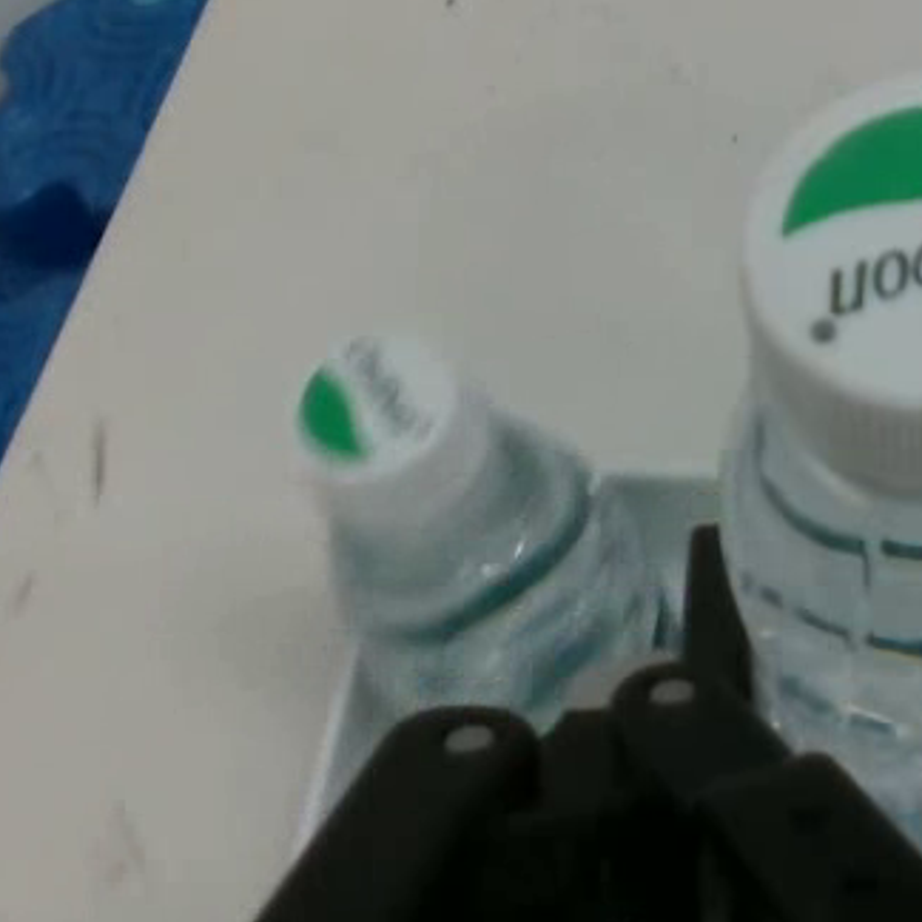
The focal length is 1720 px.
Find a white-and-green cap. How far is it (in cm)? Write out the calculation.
Pixel: (391, 425)
Edges: (354, 338), (434, 514)
Apparent size = √((434 − 354)² + (514 − 338)²) = 193 px
Actual size ≈ 3.4 cm
Depth = focal length × actual size / apparent size = 1720 × 3.4 / 193 = 30.3 cm
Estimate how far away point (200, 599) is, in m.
0.511
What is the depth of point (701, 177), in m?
0.560
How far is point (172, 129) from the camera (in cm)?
62.4
